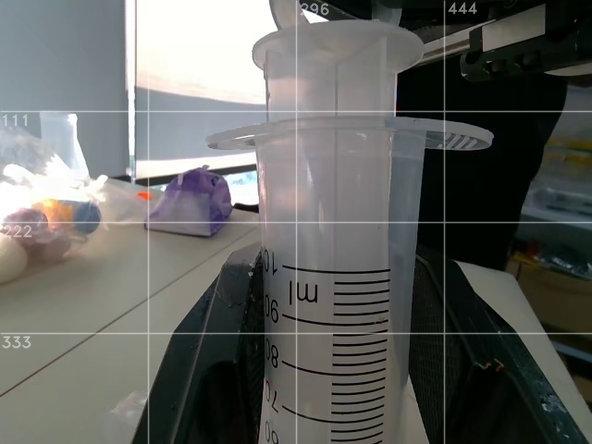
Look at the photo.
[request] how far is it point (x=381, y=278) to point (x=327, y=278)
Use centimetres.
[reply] 1.1 centimetres
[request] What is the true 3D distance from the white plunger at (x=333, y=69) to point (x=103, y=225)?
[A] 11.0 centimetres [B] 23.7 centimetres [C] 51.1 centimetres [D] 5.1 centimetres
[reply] C
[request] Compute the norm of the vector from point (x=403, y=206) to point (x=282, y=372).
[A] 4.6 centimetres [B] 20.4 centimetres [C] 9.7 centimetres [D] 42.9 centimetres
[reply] A
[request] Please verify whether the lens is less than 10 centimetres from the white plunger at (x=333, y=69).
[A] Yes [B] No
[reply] A
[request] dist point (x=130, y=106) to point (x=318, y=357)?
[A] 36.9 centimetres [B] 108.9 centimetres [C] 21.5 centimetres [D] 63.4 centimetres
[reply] B
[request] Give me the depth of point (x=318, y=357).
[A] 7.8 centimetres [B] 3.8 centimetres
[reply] A
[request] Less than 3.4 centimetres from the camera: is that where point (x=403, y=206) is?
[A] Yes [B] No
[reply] B
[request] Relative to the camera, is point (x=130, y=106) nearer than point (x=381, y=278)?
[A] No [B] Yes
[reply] A
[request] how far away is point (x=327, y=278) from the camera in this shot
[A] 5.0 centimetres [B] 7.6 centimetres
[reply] B
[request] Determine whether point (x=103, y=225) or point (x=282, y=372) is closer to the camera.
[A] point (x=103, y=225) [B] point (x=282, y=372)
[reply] B
